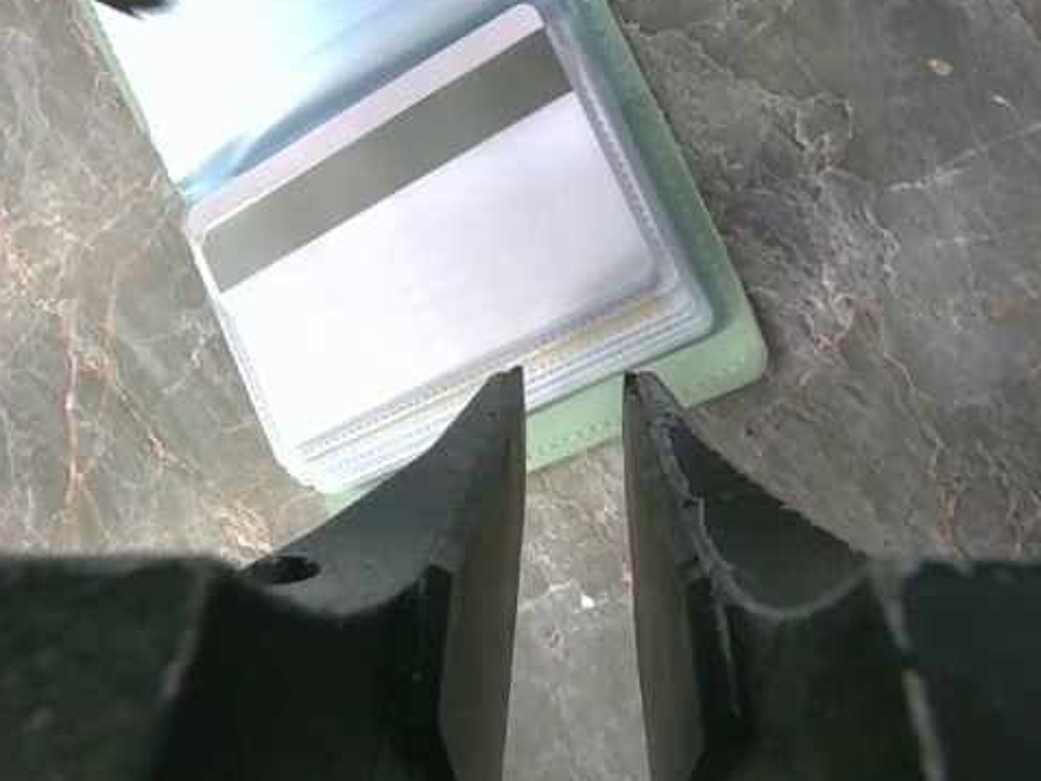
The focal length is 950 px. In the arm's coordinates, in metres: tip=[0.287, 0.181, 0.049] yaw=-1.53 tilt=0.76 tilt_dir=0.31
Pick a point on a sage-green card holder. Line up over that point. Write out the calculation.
Sage-green card holder: at (391, 57)
Spot straight below the gripper: (604, 358)
Gap right in the image ≈ -0.045 m
Gap up in the image ≈ 0.055 m
Image right, in the arm's axes = (cos(yaw), sin(yaw)) = (cos(-1.53), sin(-1.53)) = (0.041, -0.999)
Image up, in the arm's axes = (-sin(yaw), cos(yaw)) = (0.999, 0.041)
Move = gap right × image right + gap up × image up = -0.045 × (0.041, -0.999) + 0.055 × (0.999, 0.041) = (0.053, 0.047) m
Goal = tip + move = (0.287, 0.181) + (0.053, 0.047) = (0.340, 0.228) m
Length of the move = √(0.053² + 0.047²) = 0.071 m
Already lined up (within 0.02 m)? 0.071 ≥ 0.02, so no
